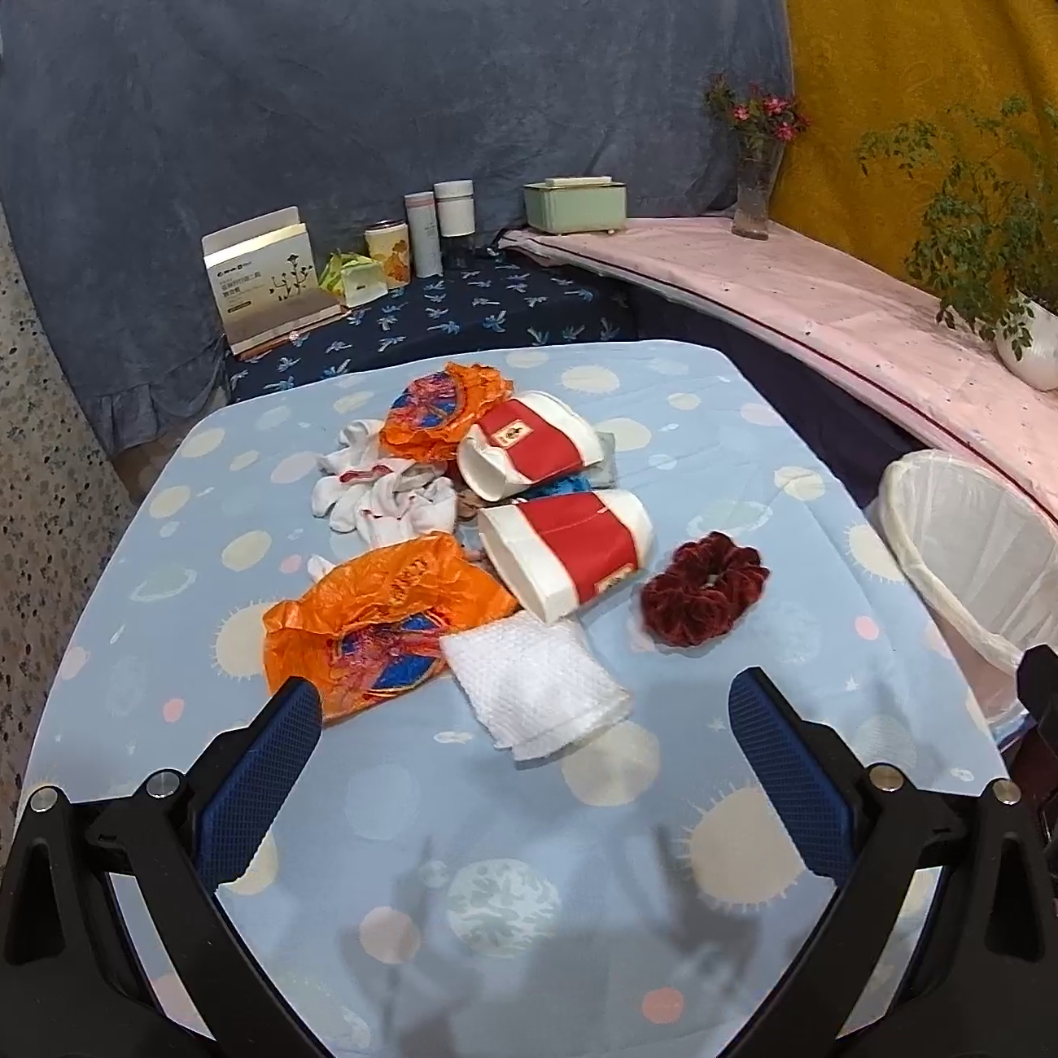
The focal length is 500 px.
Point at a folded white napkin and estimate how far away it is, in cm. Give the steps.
Pixel: (532, 682)
Edge pixels: (473, 710), (588, 647)
Apparent size = sqrt((588 - 473)**2 + (710 - 647)**2) = 131 px
Actual size ~ 6.6 cm
Depth = focal length * actual size / apparent size = 500 * 6.6 / 131 = 25.2 cm
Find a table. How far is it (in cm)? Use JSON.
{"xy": [193, 521], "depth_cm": 39.6}
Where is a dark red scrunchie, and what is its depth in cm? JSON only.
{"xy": [704, 587], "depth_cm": 28.1}
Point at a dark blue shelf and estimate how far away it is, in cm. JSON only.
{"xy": [461, 313], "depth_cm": 77.0}
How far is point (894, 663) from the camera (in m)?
0.242
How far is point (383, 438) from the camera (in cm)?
36.4
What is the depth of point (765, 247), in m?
0.900
